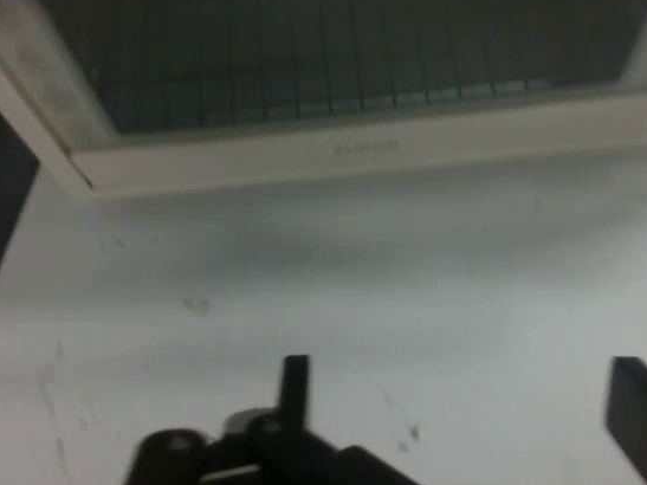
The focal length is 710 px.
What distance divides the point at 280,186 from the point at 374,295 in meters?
0.11

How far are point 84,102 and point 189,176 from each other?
0.293 ft

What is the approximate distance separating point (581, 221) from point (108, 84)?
0.32 m

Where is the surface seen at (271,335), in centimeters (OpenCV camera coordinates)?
(-3.5, 6.2, 47.7)

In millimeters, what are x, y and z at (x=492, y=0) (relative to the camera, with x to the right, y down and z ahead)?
(96, -137, 407)

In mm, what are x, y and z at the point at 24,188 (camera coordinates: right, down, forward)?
(-232, -42, 566)

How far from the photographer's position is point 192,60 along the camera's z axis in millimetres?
431

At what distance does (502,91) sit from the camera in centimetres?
45.8

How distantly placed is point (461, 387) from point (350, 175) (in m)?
0.17

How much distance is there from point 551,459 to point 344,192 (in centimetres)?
22.6

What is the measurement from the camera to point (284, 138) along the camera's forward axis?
0.46 m

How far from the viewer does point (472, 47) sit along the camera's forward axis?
439 mm

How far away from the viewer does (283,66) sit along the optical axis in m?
0.45

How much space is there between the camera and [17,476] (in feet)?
1.50

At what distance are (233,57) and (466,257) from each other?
20.2cm

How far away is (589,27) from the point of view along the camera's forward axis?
408 millimetres

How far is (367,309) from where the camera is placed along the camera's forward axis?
0.48 metres

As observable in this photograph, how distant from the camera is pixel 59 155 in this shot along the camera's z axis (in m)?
0.46
